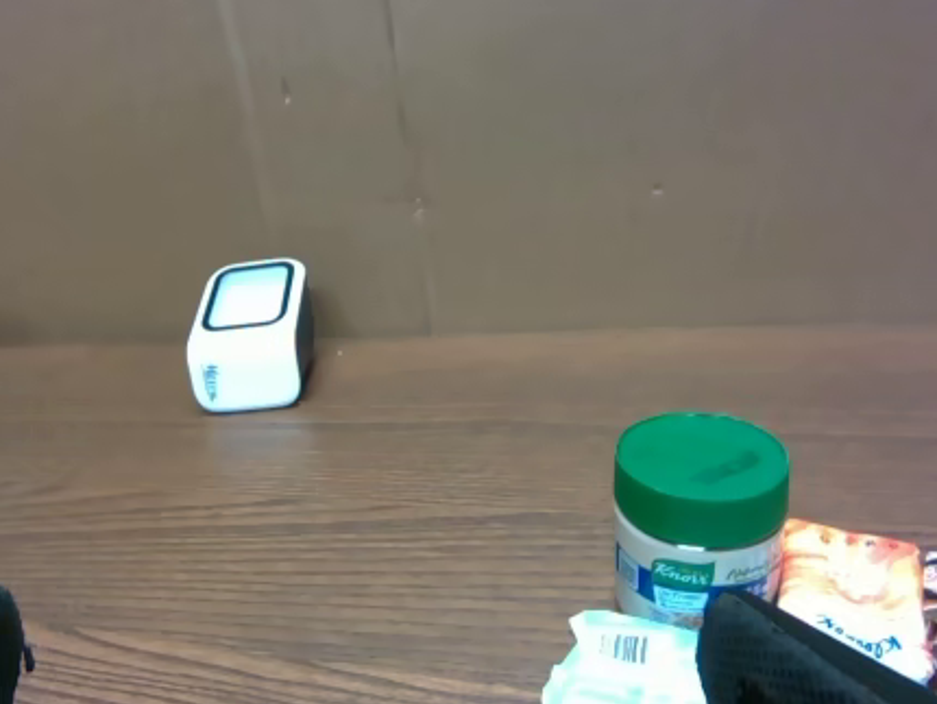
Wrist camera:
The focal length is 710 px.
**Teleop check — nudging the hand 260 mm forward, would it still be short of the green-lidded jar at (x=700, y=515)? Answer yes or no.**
no

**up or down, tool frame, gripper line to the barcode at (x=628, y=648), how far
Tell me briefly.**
About 152 mm down.

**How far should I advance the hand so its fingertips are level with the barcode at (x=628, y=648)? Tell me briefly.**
Something like 139 mm.

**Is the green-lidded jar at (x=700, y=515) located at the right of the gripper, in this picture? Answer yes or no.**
yes

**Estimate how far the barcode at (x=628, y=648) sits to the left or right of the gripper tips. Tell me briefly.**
It comes to 106 mm right.

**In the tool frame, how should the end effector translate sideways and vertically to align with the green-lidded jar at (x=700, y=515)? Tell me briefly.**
You'd move 125 mm right and 91 mm down.

